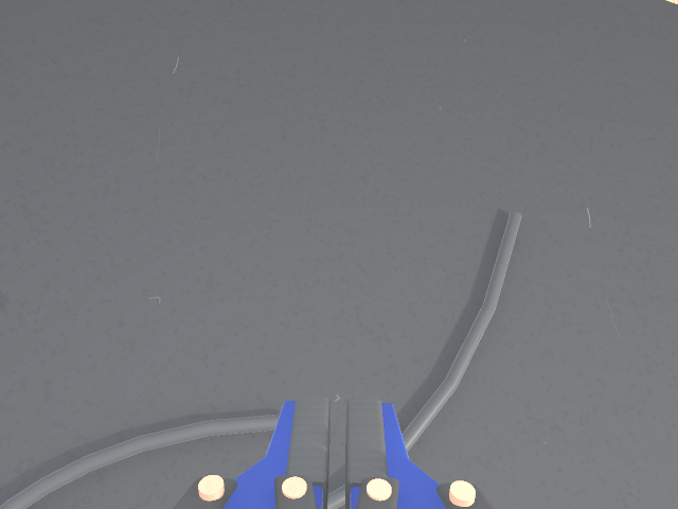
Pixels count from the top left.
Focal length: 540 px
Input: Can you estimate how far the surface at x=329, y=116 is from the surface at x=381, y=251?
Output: 0.085 m
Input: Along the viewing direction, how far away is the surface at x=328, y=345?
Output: 0.231 m
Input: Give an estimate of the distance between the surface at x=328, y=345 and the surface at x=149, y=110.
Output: 0.152 m
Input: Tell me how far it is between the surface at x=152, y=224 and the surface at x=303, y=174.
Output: 0.076 m
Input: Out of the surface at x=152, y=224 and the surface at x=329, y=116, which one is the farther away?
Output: the surface at x=329, y=116
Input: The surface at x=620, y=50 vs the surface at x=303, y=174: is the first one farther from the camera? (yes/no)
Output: yes
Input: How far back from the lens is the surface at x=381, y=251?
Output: 0.255 m
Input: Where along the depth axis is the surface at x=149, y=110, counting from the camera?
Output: 0.276 m
